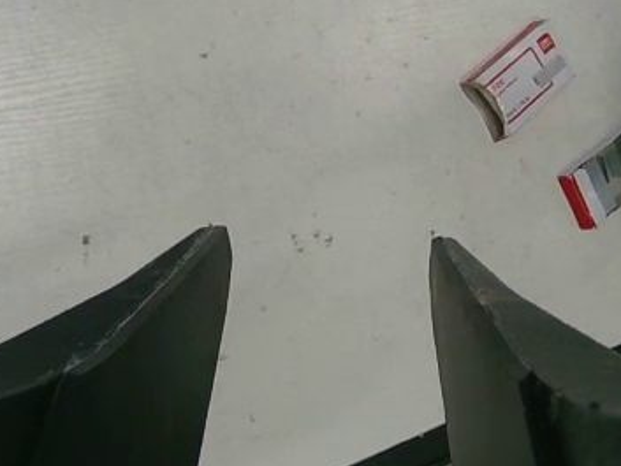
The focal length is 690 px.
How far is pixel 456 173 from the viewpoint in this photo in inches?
14.78

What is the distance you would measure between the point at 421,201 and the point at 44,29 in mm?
200

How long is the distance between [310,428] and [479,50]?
22.1cm

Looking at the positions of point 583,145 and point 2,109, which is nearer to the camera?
point 2,109

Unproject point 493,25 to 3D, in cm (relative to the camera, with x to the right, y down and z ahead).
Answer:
(10.4, -11.8, 38.1)

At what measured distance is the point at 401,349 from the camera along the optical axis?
0.368m

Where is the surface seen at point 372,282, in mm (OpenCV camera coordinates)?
(32, 25, 358)

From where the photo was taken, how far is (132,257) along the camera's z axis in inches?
12.19

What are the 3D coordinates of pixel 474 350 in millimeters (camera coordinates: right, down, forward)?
(22, 16, 92)

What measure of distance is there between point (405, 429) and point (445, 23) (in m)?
0.219

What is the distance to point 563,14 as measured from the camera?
1.314ft

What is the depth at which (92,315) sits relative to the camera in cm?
9.9

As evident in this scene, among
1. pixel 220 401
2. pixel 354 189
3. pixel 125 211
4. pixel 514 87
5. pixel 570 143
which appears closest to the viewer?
pixel 125 211

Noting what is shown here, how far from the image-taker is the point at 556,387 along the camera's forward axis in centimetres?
7.1

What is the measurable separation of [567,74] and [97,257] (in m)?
0.275

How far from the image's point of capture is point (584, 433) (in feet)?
0.163

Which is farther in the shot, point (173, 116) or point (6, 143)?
point (173, 116)

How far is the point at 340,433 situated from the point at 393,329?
0.190 feet

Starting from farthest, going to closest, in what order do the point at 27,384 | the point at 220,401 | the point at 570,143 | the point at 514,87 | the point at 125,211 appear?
the point at 570,143 → the point at 514,87 → the point at 220,401 → the point at 125,211 → the point at 27,384

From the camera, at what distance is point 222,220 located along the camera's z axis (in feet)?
1.065

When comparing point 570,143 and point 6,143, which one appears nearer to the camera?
point 6,143

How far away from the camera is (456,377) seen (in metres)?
0.106

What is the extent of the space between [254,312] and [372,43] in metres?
0.148
